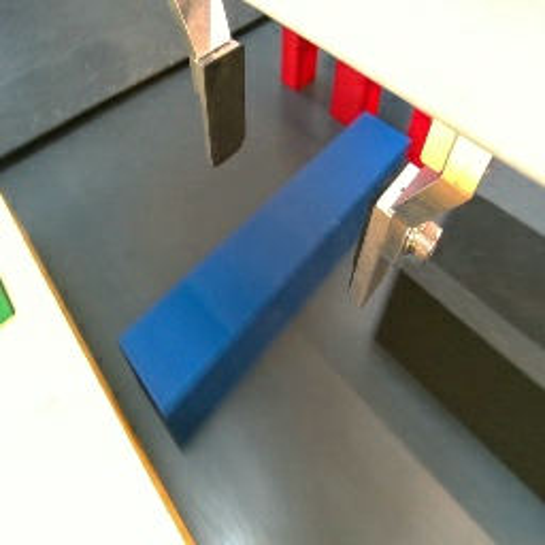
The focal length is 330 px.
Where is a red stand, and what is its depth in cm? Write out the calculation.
Location: (299, 56)
Edge pixels: (282, 58), (316, 58)
Span in the image = 316 - 282 = 34 px
Real span ~ 3.4 cm
Distance = focal length * real span / span in the image = 330 * 3.4 / 34 = 33.0 cm
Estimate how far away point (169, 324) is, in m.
0.154
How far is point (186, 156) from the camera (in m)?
0.272
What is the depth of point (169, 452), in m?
0.162
